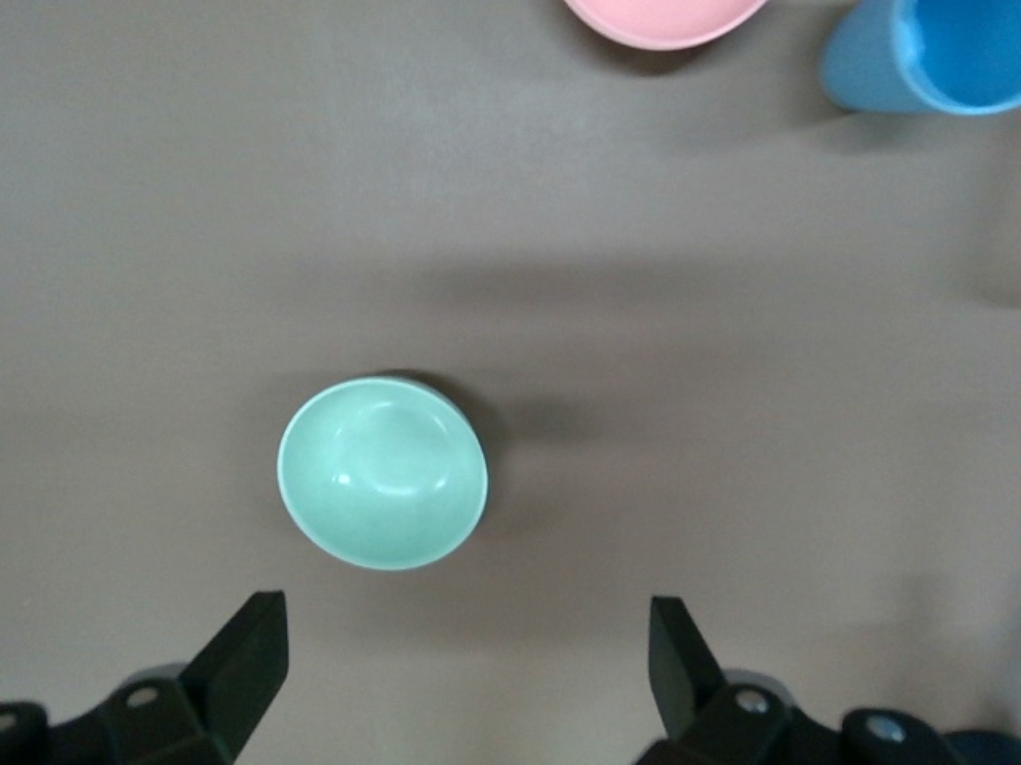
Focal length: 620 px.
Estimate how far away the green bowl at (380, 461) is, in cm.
40.4
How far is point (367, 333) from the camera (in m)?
0.420
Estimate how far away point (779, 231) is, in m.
0.392
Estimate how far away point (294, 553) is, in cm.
47.6
